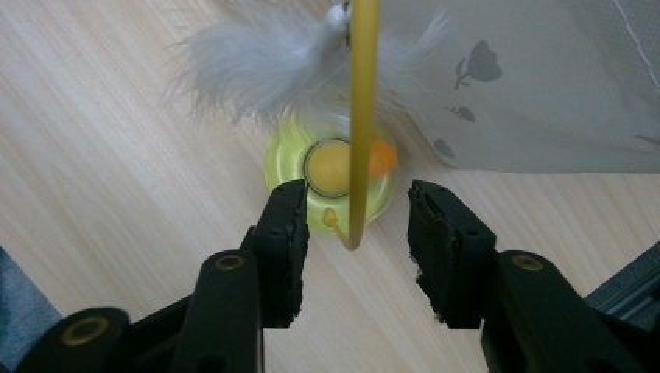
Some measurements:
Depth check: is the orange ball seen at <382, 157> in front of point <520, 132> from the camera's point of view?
No

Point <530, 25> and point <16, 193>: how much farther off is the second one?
Around 12.7 cm

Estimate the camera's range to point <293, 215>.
Around 8.3 cm

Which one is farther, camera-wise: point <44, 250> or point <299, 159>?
Point <44, 250>

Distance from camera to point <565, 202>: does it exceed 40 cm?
No

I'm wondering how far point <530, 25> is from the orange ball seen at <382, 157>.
Around 10.8 cm

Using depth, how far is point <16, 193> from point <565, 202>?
Around 42.9 cm

